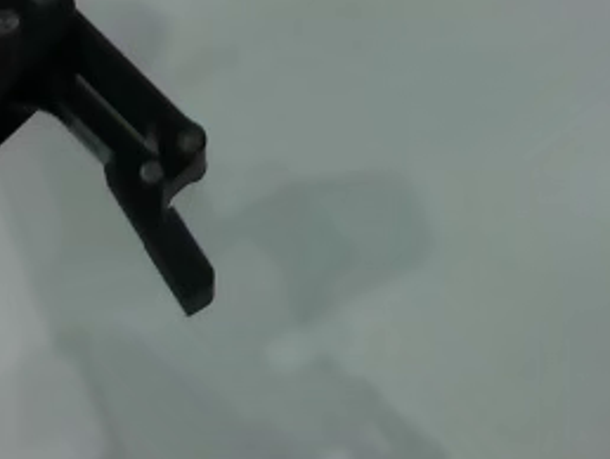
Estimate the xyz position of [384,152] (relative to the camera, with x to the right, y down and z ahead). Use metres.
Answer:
(0.027, -0.026, 0.490)

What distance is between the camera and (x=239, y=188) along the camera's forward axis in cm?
49.0

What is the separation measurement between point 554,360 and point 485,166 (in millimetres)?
90

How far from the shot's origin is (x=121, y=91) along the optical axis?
0.965 ft

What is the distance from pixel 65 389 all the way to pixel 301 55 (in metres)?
0.170

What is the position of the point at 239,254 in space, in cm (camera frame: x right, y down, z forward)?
(-2.1, 0.8, 46.6)

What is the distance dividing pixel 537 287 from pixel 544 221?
29mm

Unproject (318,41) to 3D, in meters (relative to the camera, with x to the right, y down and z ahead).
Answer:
(0.005, -0.071, 0.545)

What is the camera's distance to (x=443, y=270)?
1.455 ft

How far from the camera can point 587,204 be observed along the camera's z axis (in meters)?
0.453

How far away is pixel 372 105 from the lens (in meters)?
0.511

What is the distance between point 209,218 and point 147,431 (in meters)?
0.090

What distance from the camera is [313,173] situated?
0.489 meters

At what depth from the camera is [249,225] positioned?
0.475 metres

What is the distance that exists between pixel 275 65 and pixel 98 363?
15.0 centimetres

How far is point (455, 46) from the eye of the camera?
0.527 m

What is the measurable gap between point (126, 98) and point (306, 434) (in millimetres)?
145

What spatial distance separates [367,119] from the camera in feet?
1.656
